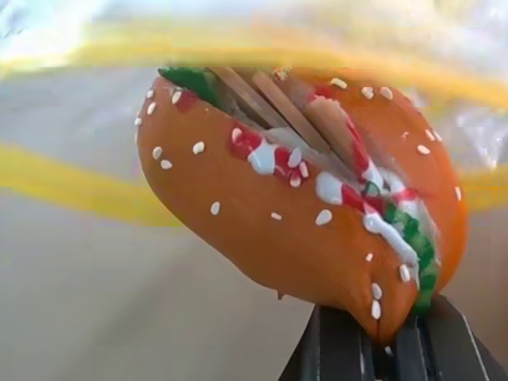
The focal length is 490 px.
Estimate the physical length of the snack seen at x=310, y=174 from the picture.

66 mm.

